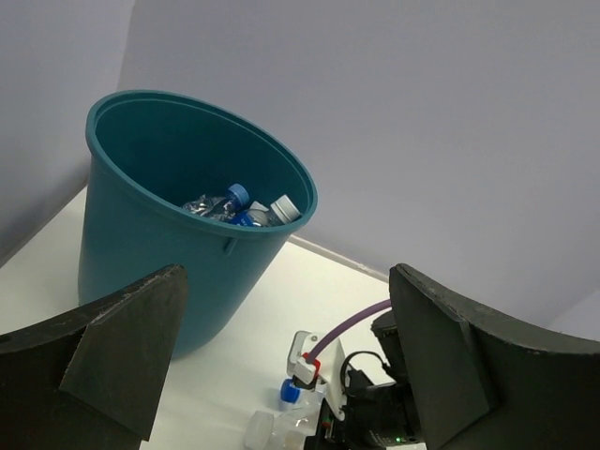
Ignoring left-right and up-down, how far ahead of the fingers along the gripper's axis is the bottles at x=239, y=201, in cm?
The bottles at x=239, y=201 is 25.9 cm ahead.
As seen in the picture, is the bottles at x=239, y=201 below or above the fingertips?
The bottles at x=239, y=201 appears above the fingertips in the picture.
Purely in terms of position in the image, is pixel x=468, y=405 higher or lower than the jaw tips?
In the image, pixel x=468, y=405 appears lower than the jaw tips.
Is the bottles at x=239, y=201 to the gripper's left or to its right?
Hmm, left.
